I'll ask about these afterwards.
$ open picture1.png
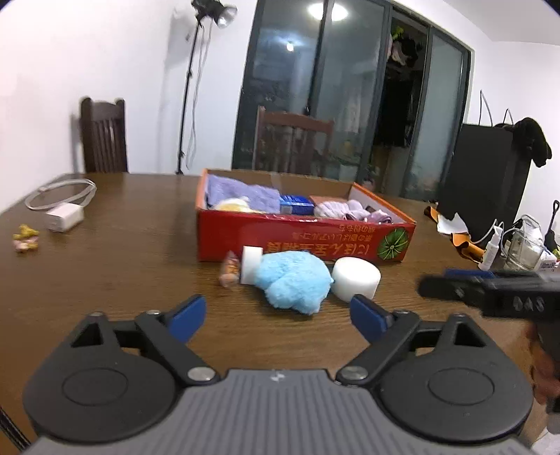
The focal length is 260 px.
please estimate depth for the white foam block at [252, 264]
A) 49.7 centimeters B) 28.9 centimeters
B
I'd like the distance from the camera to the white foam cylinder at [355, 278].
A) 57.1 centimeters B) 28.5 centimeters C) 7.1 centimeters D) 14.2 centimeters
B
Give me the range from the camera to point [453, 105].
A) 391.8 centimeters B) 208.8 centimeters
B
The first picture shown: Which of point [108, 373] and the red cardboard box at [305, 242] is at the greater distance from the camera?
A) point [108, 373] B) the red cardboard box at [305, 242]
B
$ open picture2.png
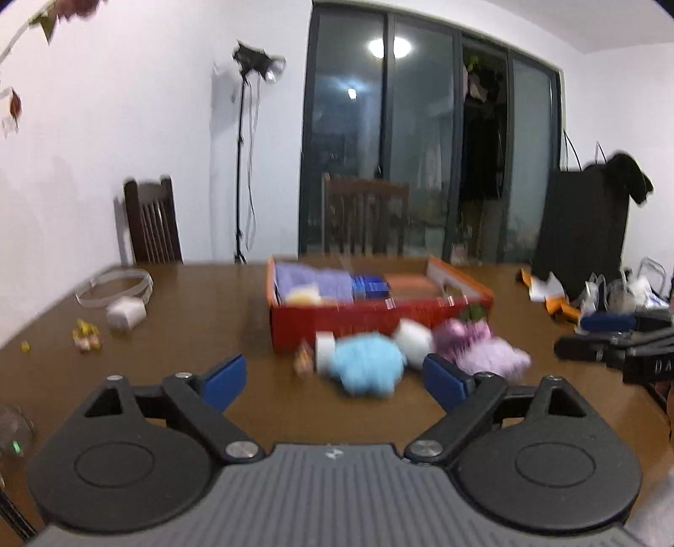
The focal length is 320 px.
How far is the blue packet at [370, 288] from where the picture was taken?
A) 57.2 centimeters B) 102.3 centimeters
A
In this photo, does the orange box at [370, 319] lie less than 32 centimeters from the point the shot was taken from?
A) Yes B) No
B
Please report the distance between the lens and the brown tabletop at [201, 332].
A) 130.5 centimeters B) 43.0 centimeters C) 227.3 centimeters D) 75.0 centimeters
B
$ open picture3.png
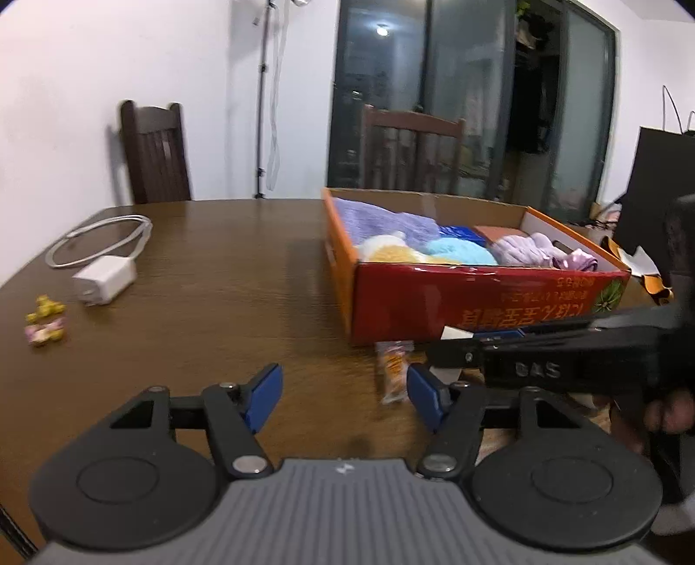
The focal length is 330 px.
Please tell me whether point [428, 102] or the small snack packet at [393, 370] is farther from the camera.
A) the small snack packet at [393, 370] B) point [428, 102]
B
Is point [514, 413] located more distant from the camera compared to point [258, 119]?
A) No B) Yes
A
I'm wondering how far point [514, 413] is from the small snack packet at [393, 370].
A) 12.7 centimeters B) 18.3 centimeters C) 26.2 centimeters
A
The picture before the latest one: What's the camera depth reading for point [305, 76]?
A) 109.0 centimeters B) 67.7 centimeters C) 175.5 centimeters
C
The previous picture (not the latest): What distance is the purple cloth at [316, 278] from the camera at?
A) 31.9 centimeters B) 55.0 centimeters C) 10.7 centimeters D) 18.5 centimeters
B
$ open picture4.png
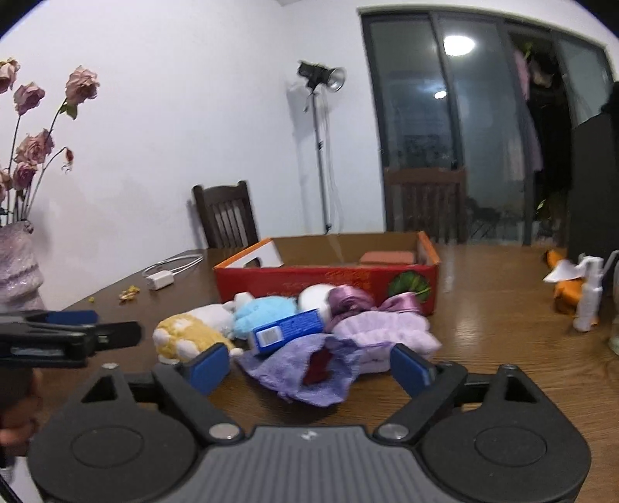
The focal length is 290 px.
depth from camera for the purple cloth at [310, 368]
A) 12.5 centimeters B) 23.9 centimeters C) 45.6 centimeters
B
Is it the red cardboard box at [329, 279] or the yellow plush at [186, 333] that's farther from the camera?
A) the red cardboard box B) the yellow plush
A
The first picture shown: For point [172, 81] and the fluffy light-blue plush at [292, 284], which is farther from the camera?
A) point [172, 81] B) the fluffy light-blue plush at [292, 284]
A
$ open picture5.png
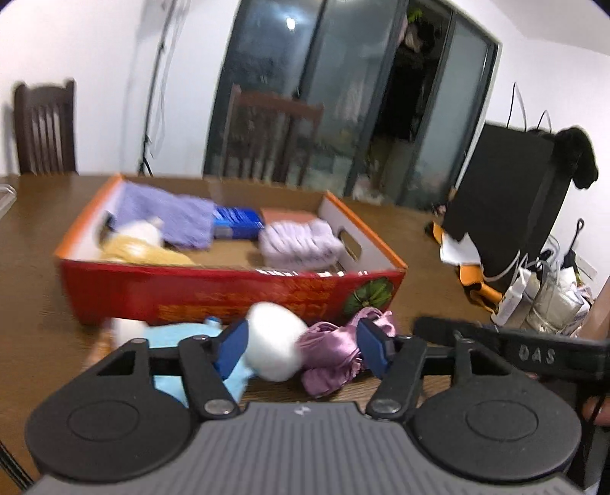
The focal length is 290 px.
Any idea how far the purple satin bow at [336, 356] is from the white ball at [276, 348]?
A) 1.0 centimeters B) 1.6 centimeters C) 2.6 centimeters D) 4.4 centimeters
D
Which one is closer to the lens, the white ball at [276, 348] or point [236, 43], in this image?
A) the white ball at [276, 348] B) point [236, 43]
A
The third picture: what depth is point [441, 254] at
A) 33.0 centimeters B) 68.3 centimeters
A
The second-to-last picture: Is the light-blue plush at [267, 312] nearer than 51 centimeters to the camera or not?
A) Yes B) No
A
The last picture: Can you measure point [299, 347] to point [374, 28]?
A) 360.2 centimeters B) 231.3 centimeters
B
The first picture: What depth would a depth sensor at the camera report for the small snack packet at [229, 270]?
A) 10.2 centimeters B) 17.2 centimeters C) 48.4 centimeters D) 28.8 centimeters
D
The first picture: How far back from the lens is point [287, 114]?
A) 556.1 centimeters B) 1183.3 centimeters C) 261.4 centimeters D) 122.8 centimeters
D
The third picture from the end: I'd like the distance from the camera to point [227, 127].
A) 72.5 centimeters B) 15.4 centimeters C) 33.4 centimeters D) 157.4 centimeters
D
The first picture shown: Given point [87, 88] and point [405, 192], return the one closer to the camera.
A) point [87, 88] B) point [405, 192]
A
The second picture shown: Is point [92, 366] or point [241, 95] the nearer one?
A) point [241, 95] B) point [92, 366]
B
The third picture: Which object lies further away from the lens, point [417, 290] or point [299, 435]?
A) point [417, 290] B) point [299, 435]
A
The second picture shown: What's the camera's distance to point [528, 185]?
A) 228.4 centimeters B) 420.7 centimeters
A
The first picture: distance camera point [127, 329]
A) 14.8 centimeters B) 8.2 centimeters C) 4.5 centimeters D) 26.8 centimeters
B
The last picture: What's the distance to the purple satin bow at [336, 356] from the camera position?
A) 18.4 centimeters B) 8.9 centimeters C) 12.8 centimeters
A
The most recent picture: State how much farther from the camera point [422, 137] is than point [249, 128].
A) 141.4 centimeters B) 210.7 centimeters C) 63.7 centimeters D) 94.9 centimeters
D
